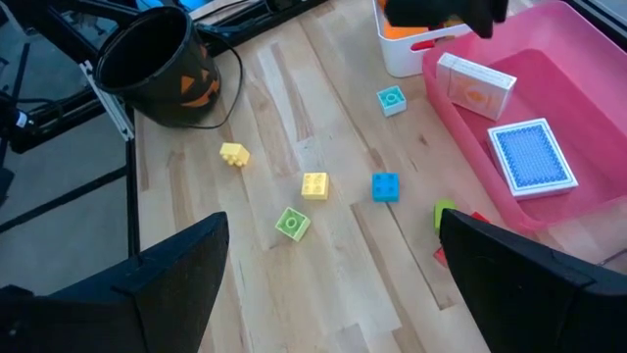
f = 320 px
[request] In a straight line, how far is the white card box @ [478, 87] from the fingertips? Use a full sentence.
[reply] The gap from the gripper tips to the white card box is around 365 millimeters.
